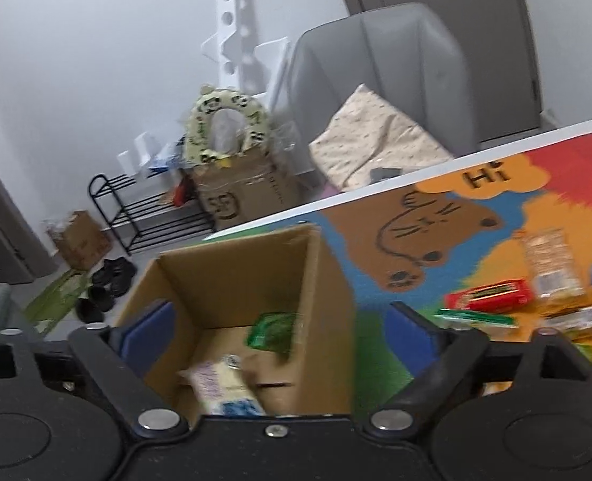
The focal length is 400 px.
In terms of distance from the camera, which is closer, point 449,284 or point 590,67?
point 449,284

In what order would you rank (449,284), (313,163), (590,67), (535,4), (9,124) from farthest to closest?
(9,124), (535,4), (590,67), (313,163), (449,284)

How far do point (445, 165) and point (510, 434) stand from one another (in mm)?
478

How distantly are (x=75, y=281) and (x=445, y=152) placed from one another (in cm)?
222.2

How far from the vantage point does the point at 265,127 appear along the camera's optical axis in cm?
158.0

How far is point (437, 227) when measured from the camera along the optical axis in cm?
39.2

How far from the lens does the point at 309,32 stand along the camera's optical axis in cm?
95.4

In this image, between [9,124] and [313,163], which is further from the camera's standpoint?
[9,124]

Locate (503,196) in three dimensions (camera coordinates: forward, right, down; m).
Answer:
(0.391, 0.228, -0.045)

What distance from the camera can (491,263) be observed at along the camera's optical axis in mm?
326

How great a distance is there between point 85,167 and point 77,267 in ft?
2.16

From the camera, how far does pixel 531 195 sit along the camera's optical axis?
373mm

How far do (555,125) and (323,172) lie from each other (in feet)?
4.48

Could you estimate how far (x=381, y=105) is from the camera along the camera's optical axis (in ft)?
3.02

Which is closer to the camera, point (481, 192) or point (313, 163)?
point (481, 192)

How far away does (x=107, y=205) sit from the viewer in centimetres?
221.6

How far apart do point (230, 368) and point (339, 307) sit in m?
0.10

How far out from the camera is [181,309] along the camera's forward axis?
0.35m

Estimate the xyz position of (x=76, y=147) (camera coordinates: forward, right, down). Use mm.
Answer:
(2030, -1287, -528)

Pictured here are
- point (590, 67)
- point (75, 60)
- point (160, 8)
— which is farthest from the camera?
point (75, 60)

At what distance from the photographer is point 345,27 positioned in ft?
3.06

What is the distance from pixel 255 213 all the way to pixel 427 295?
5.062ft

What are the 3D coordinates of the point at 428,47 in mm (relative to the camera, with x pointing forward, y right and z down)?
(838, 327, -458)
